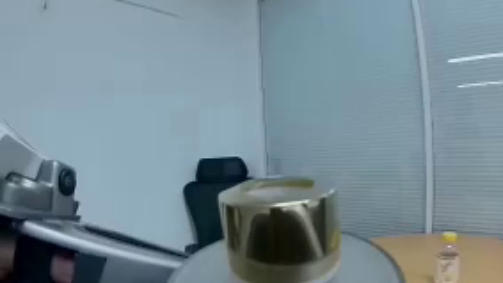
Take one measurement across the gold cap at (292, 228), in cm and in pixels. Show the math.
Physical size ≈ 2.8 cm
Opposite edges: (226, 239), (336, 222)
Size in the image = √((336 - 226)² + (239 - 222)²) = 111 px
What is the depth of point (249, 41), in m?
1.885
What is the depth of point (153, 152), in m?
1.556
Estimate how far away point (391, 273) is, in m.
0.075
